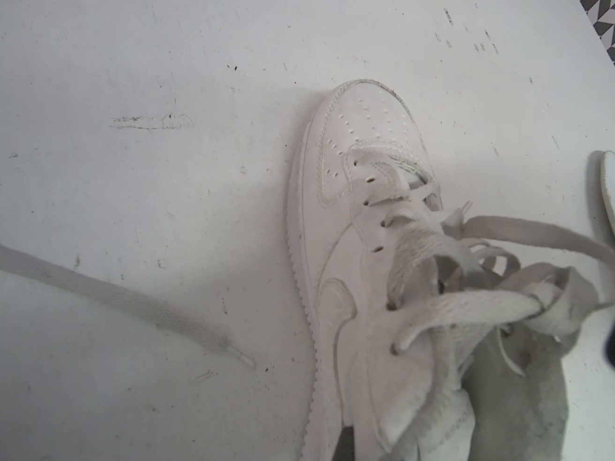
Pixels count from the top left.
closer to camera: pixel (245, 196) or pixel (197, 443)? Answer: pixel (197, 443)
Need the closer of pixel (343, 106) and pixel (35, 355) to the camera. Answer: pixel (35, 355)
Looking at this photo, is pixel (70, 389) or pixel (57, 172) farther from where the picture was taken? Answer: pixel (57, 172)
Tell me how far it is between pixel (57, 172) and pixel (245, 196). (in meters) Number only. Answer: 0.09
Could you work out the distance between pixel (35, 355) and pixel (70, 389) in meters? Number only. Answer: 0.02
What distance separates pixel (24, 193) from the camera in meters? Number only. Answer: 0.17
